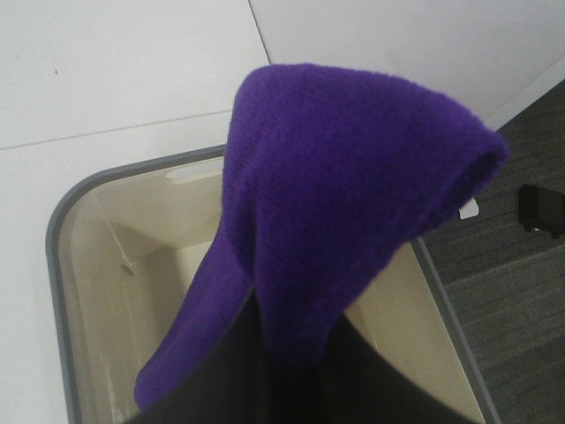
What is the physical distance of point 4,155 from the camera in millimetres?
496

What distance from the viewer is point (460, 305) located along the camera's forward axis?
1.447 meters

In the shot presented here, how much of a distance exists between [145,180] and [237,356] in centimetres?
25.0

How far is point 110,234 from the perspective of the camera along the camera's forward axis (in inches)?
14.31

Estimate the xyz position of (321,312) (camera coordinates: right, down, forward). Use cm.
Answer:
(0.7, 2.2, 8.3)

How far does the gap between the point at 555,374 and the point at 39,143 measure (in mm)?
1599

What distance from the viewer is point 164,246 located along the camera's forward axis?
1.536 feet

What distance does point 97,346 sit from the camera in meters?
0.332

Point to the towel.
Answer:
[344,167]

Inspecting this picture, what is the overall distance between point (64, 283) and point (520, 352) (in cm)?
151.8

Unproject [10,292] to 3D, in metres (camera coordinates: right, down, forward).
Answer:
(-0.273, 0.096, 0.447)

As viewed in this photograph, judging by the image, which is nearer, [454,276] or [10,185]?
[10,185]

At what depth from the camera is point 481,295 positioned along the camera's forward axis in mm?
1473

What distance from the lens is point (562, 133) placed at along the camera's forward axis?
70.77 inches

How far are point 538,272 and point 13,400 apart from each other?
5.277 feet

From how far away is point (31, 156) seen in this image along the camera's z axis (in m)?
0.500

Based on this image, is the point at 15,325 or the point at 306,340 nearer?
the point at 306,340

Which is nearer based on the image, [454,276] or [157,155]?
[157,155]
